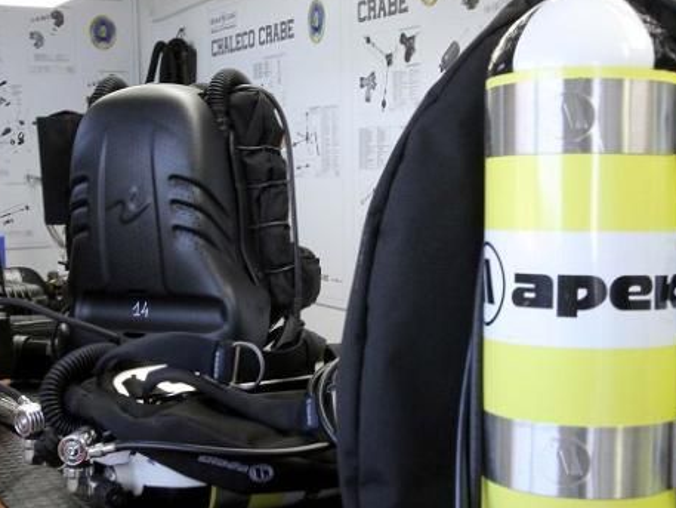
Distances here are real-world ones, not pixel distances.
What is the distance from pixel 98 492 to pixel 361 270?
0.63 metres

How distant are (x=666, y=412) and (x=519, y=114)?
0.24m

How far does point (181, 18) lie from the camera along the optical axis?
275 inches

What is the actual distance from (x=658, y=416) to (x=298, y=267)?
1.30 meters

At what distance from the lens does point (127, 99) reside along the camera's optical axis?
2.01 m

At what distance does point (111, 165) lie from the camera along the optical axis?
2005 millimetres

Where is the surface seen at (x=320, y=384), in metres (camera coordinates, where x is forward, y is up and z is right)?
(1.24, -0.16, -0.02)

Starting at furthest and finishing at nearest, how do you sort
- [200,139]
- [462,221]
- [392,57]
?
[392,57] > [200,139] > [462,221]

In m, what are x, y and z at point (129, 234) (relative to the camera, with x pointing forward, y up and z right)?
(1.98, 0.04, -0.40)

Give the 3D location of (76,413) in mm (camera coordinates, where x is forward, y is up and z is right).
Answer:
(1343, -209, -343)

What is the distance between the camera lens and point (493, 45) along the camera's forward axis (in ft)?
2.69

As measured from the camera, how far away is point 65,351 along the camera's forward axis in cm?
207

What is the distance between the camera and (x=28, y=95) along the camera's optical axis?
6.94 m

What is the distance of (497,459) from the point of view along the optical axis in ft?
2.52

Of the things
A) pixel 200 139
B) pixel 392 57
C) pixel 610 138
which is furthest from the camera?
pixel 392 57

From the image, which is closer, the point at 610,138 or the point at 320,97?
the point at 610,138

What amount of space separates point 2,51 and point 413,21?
338cm

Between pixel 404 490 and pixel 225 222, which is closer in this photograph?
pixel 404 490

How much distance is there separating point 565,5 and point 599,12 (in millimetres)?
26

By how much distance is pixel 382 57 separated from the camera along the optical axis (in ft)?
16.1

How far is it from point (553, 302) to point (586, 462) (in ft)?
0.38

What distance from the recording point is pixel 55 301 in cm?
356

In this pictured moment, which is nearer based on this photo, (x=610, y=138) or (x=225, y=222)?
(x=610, y=138)
